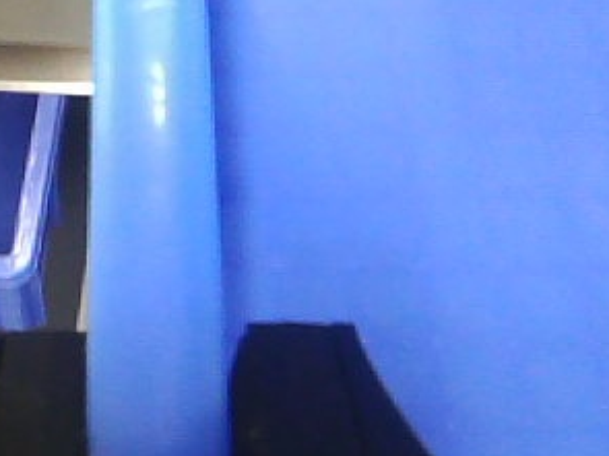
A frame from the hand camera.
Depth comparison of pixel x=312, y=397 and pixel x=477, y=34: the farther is pixel x=477, y=34.
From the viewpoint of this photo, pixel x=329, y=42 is 31.9 cm away.
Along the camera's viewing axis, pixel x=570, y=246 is 29.2 cm out.
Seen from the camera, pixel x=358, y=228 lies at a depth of 29.8 cm.
